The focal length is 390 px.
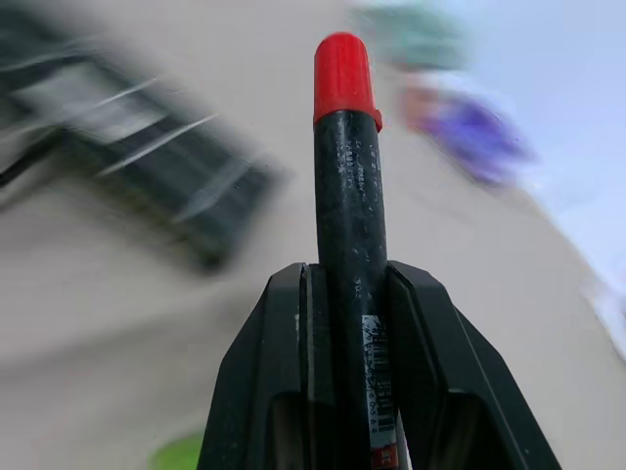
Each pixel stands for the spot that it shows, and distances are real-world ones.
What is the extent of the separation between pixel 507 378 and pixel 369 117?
71 millimetres

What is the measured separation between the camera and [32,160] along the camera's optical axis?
0.188 metres

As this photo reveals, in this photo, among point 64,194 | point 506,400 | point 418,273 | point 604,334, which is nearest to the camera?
point 506,400

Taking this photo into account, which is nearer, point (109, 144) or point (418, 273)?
point (418, 273)

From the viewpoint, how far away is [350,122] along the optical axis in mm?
100

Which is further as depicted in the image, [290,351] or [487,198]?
[487,198]

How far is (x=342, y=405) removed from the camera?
0.239 ft

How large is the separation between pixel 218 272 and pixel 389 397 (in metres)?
0.150

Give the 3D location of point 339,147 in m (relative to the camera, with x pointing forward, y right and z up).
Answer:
(0.097, 0.008, 0.022)

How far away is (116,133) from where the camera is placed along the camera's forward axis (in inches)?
8.15

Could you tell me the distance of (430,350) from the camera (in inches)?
2.47

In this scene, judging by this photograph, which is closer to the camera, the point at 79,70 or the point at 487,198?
the point at 79,70

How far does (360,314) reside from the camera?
0.079 metres

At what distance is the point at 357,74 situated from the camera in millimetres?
107

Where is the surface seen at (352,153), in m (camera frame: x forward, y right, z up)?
(0.097, 0.011, 0.021)

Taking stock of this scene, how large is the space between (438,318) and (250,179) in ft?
0.652

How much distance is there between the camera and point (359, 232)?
89mm

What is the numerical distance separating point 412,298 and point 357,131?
4.7 cm

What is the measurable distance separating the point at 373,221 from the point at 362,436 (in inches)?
1.79

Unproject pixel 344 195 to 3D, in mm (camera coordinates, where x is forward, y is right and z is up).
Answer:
(92, 9, 10)

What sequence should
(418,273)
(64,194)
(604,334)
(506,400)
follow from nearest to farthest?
(506,400) → (418,273) → (64,194) → (604,334)

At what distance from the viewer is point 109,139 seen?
20.2 centimetres

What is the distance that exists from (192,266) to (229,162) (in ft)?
0.256
